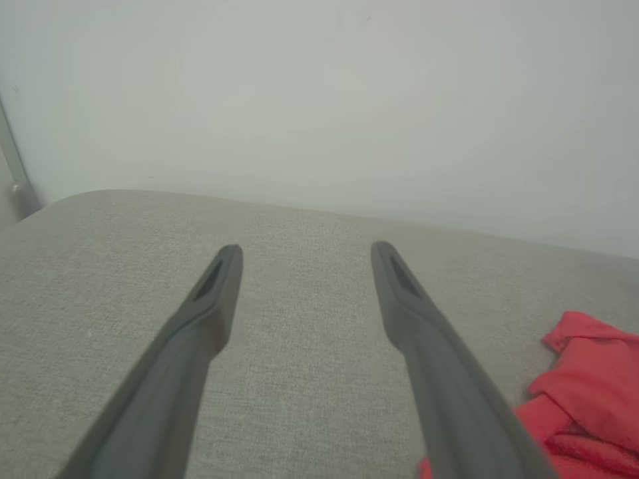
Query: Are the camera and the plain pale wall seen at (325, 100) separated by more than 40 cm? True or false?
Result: true
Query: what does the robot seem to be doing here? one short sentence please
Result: the open gripper seems to be over a flat surface, maybe about to handle the crumpled fabric at the side.
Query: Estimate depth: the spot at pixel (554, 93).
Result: 51.7 cm
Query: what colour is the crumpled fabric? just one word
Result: red
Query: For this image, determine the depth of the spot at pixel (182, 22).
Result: 50.1 cm
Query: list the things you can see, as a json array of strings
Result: ["gripper fingers", "crumpled fabric", "flat grey surface", "pale wall"]
